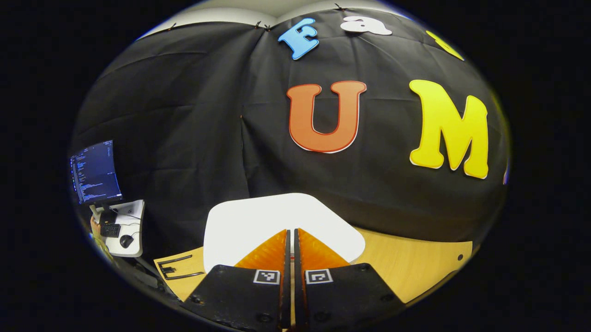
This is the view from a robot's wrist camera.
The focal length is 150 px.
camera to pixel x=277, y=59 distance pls Estimated at 506 millimeters.
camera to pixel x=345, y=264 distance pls Estimated at 75 millimeters.
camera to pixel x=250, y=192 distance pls Estimated at 761 millimeters.
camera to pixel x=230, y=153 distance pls Estimated at 687 millimeters.
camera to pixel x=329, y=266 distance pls Estimated at 75 millimeters.
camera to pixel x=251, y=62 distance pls Estimated at 564 millimeters.
